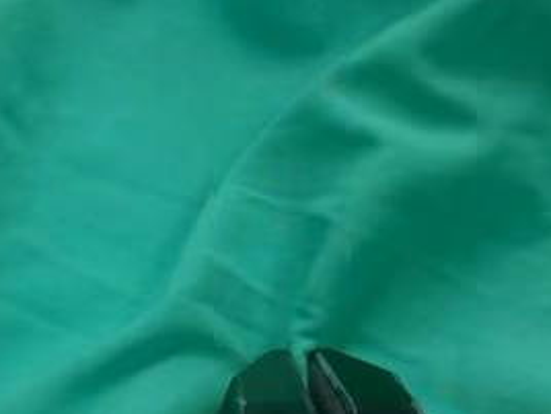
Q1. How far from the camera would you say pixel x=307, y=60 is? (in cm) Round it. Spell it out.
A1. eleven centimetres

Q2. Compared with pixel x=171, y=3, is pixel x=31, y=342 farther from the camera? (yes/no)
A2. no

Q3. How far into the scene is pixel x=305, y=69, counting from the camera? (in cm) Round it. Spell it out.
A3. eleven centimetres

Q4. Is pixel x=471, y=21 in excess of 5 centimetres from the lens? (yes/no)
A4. yes

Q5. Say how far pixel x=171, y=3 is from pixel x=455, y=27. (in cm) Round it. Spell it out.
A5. four centimetres

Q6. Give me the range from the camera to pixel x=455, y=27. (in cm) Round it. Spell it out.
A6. eleven centimetres

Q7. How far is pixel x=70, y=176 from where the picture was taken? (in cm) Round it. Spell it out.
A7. eleven centimetres

